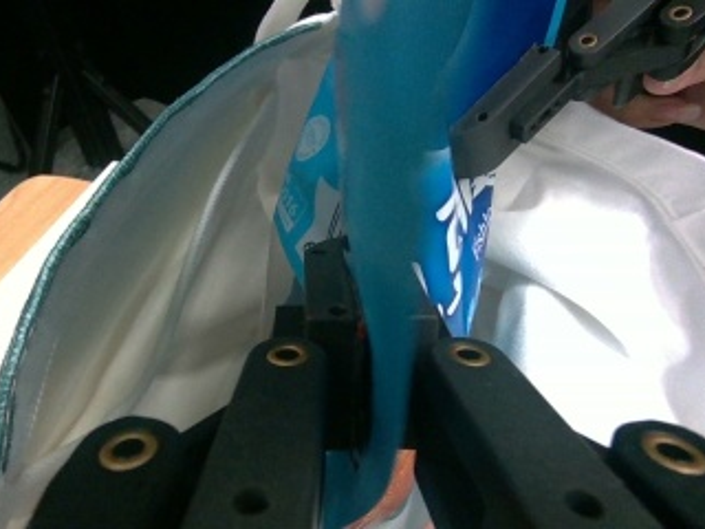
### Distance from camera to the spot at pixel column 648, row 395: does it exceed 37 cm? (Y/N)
N

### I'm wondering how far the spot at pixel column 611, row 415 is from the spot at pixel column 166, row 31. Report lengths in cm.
The 3D distance between the spot at pixel column 166, row 31 and the spot at pixel column 611, row 415 comes to 130.2 cm.

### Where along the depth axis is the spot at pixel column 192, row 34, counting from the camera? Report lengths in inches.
The spot at pixel column 192, row 34 is at a depth of 46.1 in.

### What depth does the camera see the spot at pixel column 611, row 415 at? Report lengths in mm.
Looking through the camera, the spot at pixel column 611, row 415 is about 197 mm away.

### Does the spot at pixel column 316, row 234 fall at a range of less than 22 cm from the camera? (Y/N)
Y

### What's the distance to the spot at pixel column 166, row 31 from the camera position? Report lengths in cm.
The z-distance from the camera to the spot at pixel column 166, row 31 is 116.8 cm.

